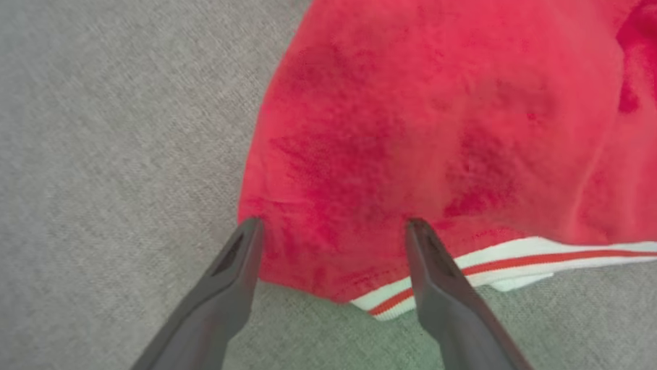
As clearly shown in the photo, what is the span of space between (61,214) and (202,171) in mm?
52

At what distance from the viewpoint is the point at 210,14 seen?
142 millimetres

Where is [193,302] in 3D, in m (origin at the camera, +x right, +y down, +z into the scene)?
(-0.028, 0.025, 0.077)

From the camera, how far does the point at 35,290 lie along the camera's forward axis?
0.407 feet

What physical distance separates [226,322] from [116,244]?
0.072 m

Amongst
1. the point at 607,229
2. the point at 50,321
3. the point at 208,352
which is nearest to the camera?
the point at 208,352

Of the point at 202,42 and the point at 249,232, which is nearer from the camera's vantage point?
the point at 249,232

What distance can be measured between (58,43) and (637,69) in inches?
7.96

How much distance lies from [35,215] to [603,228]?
18.4 cm

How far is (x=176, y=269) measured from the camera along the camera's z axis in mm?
129

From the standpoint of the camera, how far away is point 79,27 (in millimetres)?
136

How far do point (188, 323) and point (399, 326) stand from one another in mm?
84

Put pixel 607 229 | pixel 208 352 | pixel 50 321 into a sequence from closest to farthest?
pixel 208 352, pixel 607 229, pixel 50 321

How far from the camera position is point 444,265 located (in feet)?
0.278

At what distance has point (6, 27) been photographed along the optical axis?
13.5 centimetres

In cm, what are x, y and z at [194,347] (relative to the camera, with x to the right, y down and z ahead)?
(-2.5, 3.1, 6.9)

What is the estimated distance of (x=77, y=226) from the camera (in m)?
0.128

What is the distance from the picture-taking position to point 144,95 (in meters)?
0.135

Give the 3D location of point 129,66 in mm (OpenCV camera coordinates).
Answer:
(-77, -46, 136)

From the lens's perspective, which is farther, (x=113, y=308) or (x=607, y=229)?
(x=113, y=308)

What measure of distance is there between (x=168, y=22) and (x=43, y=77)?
52 millimetres

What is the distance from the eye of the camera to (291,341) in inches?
5.05

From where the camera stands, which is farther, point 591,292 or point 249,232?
point 591,292
